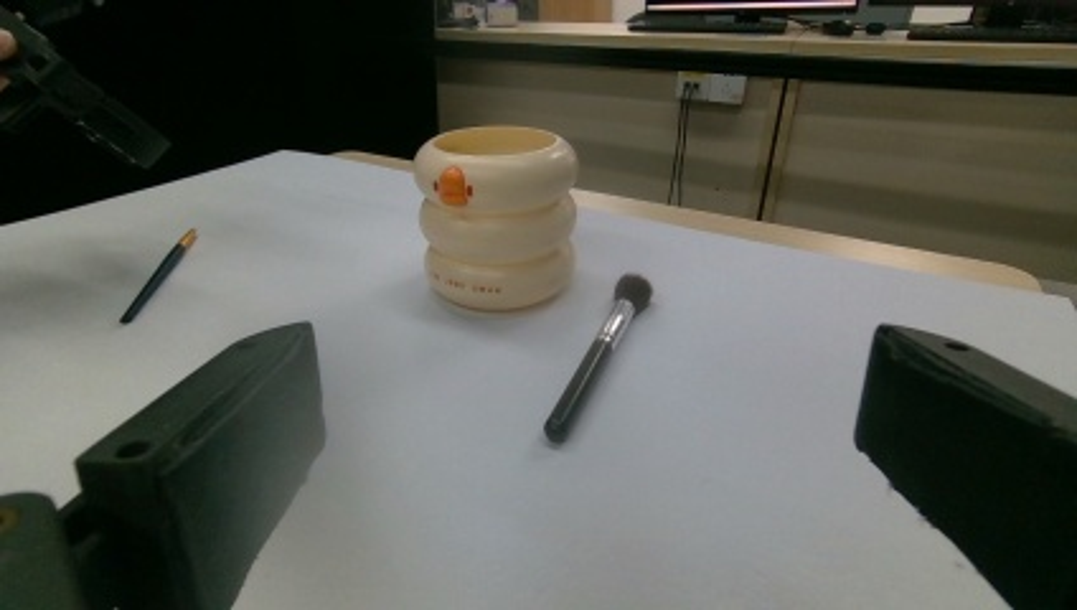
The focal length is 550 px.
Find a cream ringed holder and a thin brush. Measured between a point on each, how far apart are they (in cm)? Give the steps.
Cream ringed holder: pixel (496, 219), depth ≈ 32.2 cm
Thin brush: pixel (158, 275), depth ≈ 39.6 cm
Difference in the image plane ≈ 25.1 cm
Depth difference = 39.6 - 32.2 = 7.4 cm
Straight-line distance = √(difference in the image plane² + depth difference²) = √(25.1² + 7.4²) = 26.2 cm
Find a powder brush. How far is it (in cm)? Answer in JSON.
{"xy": [598, 357], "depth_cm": 29.6}
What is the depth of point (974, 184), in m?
1.298
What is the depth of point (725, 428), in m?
0.261
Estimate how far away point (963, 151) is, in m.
1.279
